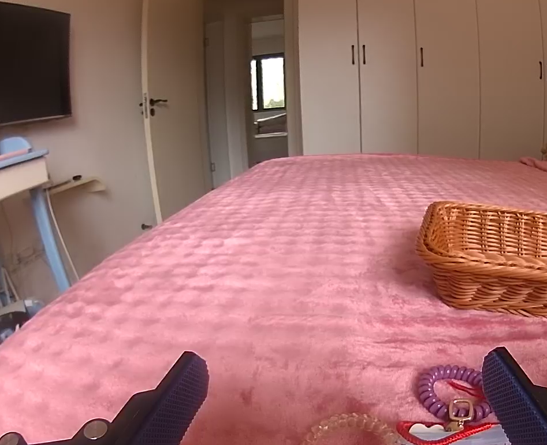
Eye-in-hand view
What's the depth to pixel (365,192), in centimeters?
73

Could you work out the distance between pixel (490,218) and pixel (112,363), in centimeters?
43

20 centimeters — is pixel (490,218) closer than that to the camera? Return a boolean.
False

